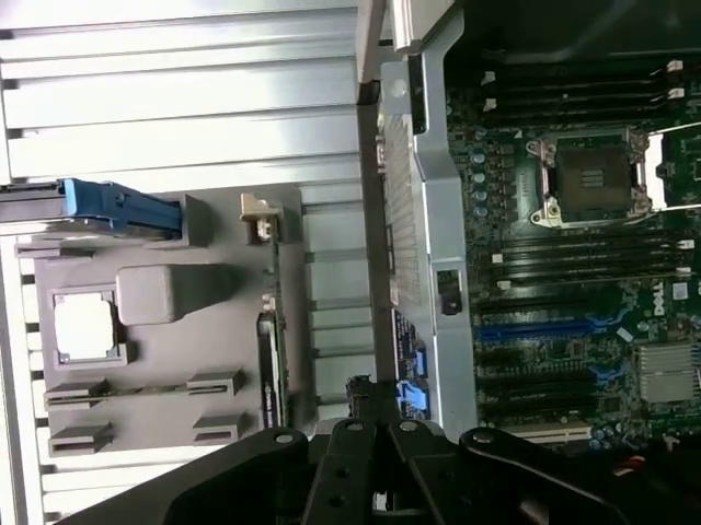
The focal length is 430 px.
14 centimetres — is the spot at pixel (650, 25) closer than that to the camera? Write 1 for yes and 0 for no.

0

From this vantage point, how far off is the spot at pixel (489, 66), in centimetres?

33.1 centimetres

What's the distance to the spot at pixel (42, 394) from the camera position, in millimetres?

355 millimetres

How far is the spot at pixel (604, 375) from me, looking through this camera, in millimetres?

334 millimetres

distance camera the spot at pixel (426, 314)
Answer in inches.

7.9 inches

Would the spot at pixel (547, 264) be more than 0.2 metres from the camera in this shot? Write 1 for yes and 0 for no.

1

